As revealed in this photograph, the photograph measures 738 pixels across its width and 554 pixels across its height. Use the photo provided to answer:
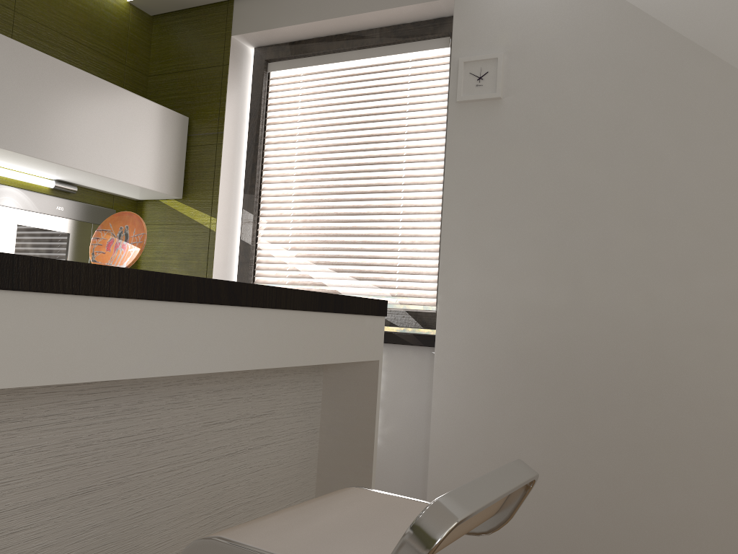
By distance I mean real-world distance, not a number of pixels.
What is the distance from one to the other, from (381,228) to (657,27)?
1396 mm

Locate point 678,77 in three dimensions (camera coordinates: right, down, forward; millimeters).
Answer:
(1089, -701, 2248)

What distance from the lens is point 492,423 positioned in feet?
7.98

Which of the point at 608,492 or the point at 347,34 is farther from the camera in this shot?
the point at 347,34

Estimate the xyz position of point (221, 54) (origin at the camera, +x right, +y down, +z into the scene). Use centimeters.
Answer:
(-77, -116, 332)

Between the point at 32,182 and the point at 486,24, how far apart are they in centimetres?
212

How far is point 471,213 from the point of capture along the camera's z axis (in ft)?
8.33

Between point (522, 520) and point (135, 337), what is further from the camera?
point (522, 520)

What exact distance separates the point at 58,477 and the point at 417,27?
2503 millimetres

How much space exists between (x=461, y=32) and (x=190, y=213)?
1.63m

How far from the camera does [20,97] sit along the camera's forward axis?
251cm

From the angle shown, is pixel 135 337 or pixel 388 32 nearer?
pixel 135 337

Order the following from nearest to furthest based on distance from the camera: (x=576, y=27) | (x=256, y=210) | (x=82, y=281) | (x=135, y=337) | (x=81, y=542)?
(x=82, y=281) → (x=135, y=337) → (x=81, y=542) → (x=576, y=27) → (x=256, y=210)

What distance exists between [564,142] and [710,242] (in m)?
0.62

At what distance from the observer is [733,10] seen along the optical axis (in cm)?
219

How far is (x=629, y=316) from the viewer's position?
225 centimetres

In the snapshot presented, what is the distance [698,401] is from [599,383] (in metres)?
0.31

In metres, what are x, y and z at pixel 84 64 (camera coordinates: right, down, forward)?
(-1.41, -1.05, 3.17)

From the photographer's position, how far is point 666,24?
228cm

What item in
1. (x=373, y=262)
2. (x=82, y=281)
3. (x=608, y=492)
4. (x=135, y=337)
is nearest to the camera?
(x=82, y=281)

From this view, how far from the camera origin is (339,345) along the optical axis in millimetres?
1829

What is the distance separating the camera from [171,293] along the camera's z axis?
3.99 ft

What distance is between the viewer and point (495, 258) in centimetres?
248
